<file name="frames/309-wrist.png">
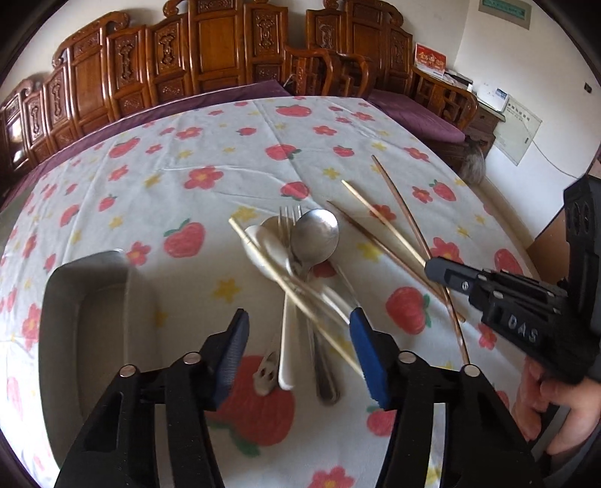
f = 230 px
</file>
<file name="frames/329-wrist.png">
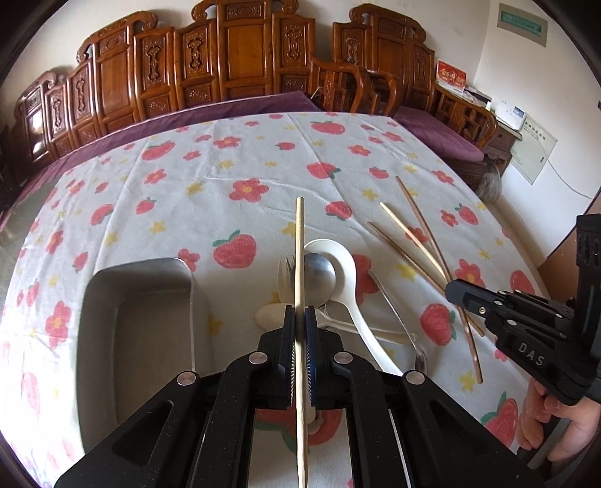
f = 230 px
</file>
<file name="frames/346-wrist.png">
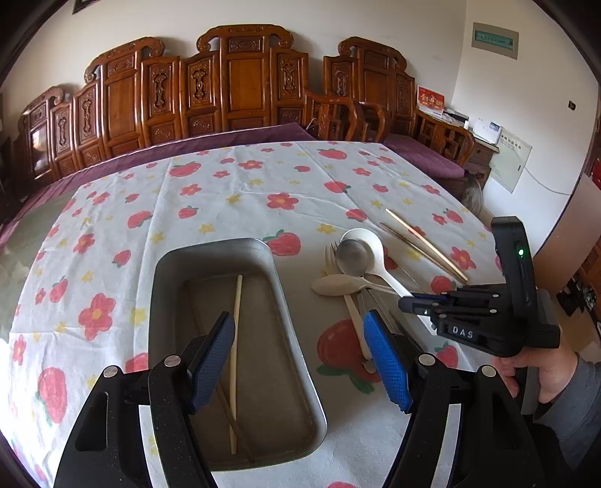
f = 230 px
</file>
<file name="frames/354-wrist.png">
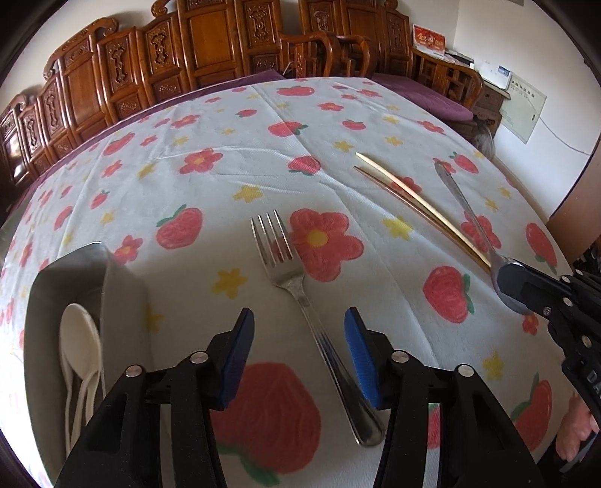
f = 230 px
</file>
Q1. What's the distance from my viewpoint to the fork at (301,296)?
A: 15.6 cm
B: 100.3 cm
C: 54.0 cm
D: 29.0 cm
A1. A: 15.6 cm

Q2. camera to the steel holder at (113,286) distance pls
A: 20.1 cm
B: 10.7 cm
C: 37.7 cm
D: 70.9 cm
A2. B: 10.7 cm

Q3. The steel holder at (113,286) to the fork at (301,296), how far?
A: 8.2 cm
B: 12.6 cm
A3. B: 12.6 cm

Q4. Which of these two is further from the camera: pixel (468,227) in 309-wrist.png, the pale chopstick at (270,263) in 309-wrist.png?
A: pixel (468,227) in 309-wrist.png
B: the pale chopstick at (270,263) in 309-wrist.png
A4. A: pixel (468,227) in 309-wrist.png

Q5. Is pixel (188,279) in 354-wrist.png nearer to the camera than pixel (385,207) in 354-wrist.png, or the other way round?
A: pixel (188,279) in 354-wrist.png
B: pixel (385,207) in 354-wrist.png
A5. A: pixel (188,279) in 354-wrist.png

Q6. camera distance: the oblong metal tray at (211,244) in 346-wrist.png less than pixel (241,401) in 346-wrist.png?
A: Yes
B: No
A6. B: No

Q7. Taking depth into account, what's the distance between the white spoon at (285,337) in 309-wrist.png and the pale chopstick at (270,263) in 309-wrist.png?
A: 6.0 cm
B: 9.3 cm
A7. A: 6.0 cm

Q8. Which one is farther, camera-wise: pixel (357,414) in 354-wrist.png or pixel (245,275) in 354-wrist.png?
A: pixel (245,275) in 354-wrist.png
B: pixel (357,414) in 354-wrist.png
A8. A: pixel (245,275) in 354-wrist.png

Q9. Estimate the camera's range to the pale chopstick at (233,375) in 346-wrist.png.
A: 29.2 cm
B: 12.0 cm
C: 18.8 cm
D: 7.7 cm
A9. C: 18.8 cm

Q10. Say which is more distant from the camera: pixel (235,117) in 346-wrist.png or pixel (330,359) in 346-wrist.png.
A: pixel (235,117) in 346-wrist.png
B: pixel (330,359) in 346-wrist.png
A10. A: pixel (235,117) in 346-wrist.png

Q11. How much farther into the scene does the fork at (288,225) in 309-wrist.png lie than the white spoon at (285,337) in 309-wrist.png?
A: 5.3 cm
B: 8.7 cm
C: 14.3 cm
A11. A: 5.3 cm

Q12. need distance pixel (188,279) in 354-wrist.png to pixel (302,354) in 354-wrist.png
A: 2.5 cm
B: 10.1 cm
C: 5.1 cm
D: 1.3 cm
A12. B: 10.1 cm

